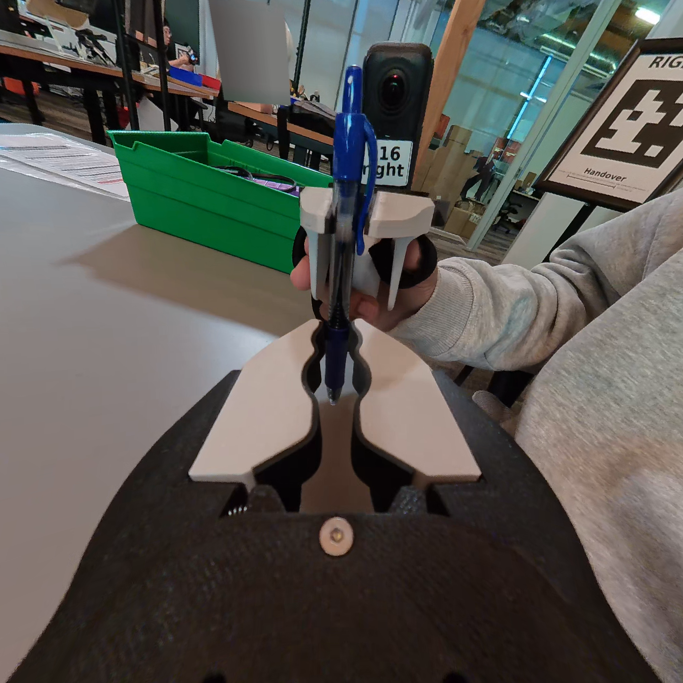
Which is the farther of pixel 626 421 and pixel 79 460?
pixel 626 421

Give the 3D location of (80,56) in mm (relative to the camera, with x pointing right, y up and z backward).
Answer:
(-1705, 1863, -1872)

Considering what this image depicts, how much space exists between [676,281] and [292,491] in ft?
0.958

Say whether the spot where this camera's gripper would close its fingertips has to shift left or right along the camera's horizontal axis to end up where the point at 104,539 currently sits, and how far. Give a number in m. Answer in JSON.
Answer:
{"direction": "left", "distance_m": 0.043}

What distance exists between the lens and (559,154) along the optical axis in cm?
68.7

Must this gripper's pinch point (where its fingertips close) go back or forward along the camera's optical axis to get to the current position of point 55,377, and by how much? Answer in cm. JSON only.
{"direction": "forward", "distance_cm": 4.8}

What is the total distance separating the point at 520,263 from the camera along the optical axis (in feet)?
9.111

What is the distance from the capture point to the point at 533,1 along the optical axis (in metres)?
3.531

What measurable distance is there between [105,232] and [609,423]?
0.543m

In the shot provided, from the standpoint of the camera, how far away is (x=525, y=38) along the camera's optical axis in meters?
4.095

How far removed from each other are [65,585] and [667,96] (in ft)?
3.474

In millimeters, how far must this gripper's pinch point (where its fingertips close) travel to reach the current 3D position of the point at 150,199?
362

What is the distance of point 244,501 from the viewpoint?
0.062m

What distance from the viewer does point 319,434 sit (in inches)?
3.20

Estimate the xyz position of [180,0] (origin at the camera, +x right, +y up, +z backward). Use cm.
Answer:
(-222.9, 473.1, -397.6)

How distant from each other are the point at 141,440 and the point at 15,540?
60mm

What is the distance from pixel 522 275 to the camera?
30.1 cm

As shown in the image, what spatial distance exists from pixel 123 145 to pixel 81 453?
0.367 metres

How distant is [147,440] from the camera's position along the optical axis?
17.8cm

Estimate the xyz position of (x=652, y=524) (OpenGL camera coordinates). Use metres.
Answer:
(0.186, -0.110, -0.172)

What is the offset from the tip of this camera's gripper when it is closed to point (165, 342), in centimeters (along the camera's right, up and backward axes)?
(-14.7, -1.0, -9.7)

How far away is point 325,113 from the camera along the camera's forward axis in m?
1.470

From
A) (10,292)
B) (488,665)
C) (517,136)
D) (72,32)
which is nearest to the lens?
(488,665)

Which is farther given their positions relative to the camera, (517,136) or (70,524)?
(517,136)

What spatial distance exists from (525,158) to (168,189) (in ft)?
13.471

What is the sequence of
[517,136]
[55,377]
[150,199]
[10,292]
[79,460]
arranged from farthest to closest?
1. [517,136]
2. [150,199]
3. [10,292]
4. [55,377]
5. [79,460]

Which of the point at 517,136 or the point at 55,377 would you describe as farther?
the point at 517,136
